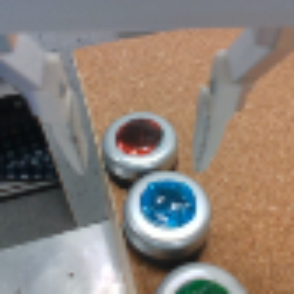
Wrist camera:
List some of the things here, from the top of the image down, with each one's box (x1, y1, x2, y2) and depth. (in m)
1. black keyboard: [0, 94, 56, 182]; 1.863 m
2. blue silver round button: [102, 112, 178, 182]; 0.316 m
3. red silver round button: [116, 119, 161, 158]; 0.320 m
4. blue silver round button: [122, 172, 210, 259]; 0.270 m

